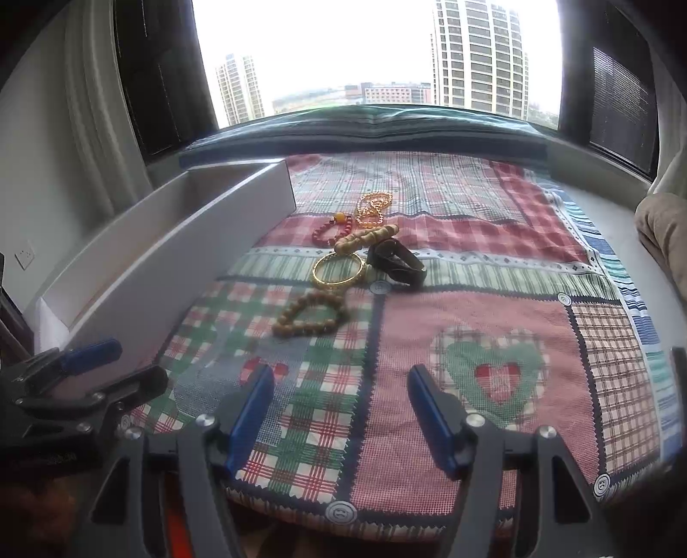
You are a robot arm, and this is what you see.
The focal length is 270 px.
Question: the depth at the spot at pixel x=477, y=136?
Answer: 56.3 centimeters

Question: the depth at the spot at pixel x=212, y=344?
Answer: 26.0 centimeters

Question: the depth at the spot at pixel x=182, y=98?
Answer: 72.1 centimeters

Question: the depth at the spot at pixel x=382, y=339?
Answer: 24.5 centimeters

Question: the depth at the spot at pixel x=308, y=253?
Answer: 36.1 centimeters

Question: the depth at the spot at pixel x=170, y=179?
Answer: 83.1 centimeters

